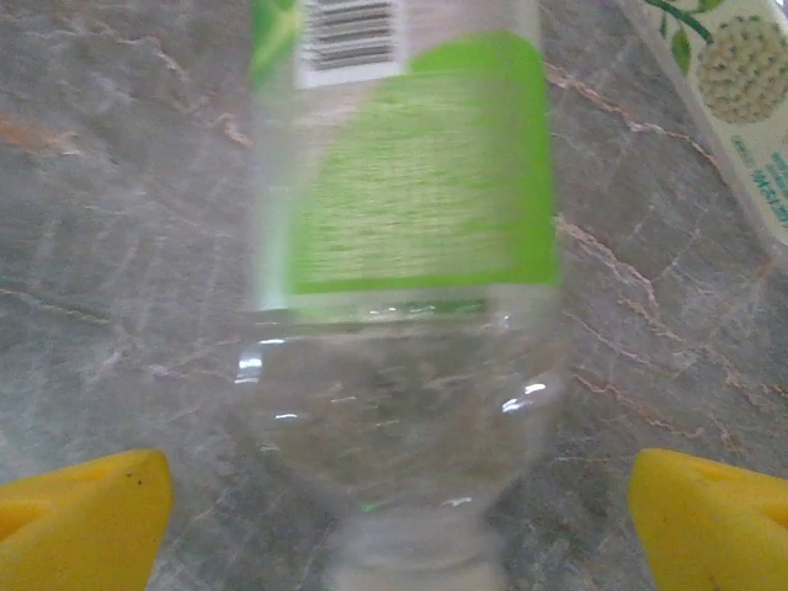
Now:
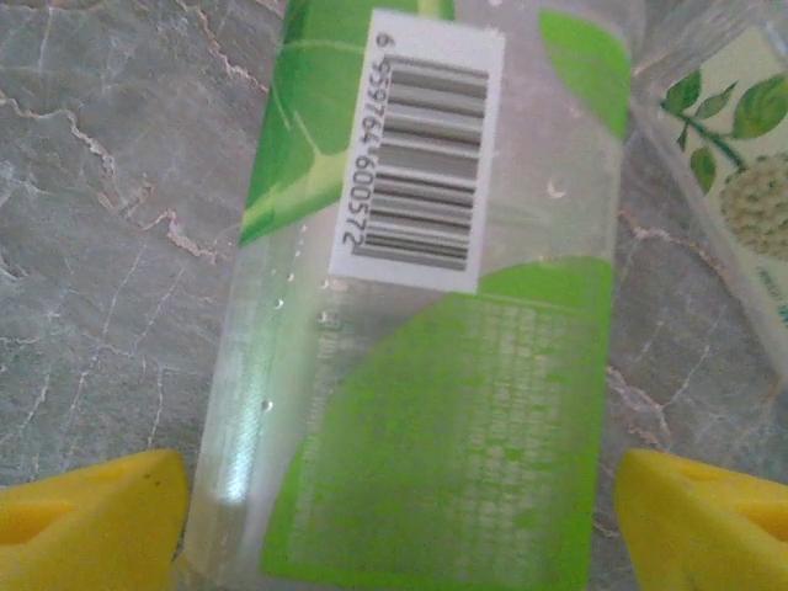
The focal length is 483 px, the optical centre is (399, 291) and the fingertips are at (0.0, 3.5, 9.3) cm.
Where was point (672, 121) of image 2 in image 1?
[655, 12]
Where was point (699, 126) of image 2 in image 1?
[674, 9]
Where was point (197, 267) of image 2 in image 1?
[247, 157]
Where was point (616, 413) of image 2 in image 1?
[606, 285]
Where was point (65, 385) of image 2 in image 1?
[147, 247]
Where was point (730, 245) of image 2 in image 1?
[710, 122]
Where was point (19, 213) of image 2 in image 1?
[118, 116]
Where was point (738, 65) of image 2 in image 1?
out of view
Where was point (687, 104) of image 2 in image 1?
out of view
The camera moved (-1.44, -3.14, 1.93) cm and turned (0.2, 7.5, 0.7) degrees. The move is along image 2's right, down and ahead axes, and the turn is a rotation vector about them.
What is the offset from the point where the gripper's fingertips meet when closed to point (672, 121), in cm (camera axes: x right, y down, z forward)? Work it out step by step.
Match in image 1: (655, 12)
Lens distortion: small
With the camera's turn undone = (655, 12) rotated by (-0.2, -7.5, -0.7) degrees = (575, 27)
Disparity in x = 575 - 672 = -97 px
Pixels from centre = 575 - 399 = 176 px
Depth = (focal length * move right - pixels from centre * move ahead) / disparity = (483 * (-1.44) - 176 * 1.93) / (-97) = (-695.52 - 339.68) / (-97) = -1035.2 / (-97) = 10.7 cm
Right of the camera = (x - centre x) * depth / focal length = (672 - 399) * 10.7 / 483 = 6.0 cm
Down from the camera = (y - centre y) * depth / focal length = (121 - 291) * 10.7 / 483 = -3.8 cm
From the fingertips = (right, down, depth) - fingertips = (6.0, -3.8, 10.7) - (0.0, 3.5, 9.3) = (6.0, -7.3, 1.4) cm
Is that point where the fingertips would close? no
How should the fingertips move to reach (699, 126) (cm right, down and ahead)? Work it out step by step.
Match in image 1: (674, 9)
Lens distortion: small
With the camera's turn undone = (674, 9) rotated by (-0.2, -7.5, -0.7) degrees = (592, 26)
Disparity in x = 592 - 699 = -107 px
Pixels from centre = 592 - 399 = 193 px
Depth = (focal length * move right - pixels from centre * move ahead) / disparity = (483 * (-1.44) - 193 * 1.93) / (-107) = (-695.52 - 372.49) / (-107) = -1068.01 / (-107) = 10.0 cm
Right of the camera = (x - centre x) * depth / focal length = (699 - 399) * 10.0 / 483 = 6.2 cm
Down from the camera = (y - centre y) * depth / focal length = (126 - 291) * 10.0 / 483 = -3.4 cm
From the fingertips = (right, down, depth) - fingertips = (6.2, -3.4, 10.0) - (0.0, 3.5, 9.3) = (6.2, -6.9, 0.7) cm
Is that point where the fingertips would close? no
